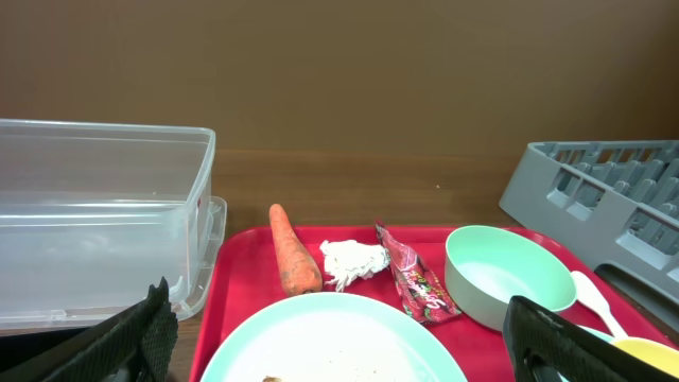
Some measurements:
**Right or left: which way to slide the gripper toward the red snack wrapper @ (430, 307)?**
Right

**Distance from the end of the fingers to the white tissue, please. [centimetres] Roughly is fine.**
25 cm

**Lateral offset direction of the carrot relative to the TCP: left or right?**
Left

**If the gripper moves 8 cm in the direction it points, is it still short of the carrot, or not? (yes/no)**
Yes

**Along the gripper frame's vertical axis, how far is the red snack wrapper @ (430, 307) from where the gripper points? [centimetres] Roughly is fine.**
Down: 17 cm

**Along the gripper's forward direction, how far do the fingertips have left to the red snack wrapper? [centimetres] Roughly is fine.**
17 cm

